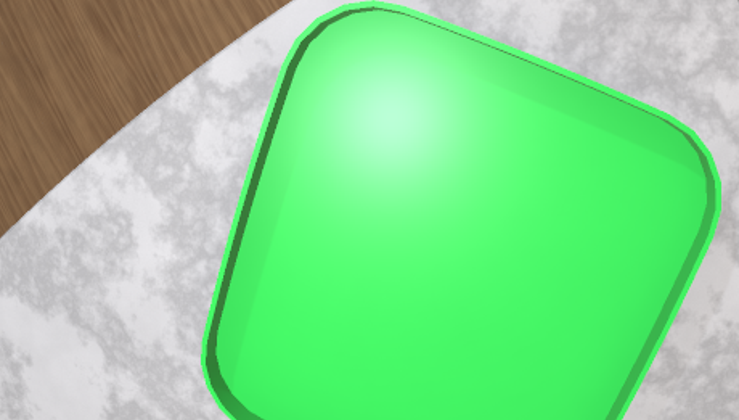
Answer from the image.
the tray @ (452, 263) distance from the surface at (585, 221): 7.6 cm.
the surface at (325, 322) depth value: 37.1 cm.
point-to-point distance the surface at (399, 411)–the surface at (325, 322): 6.9 cm.
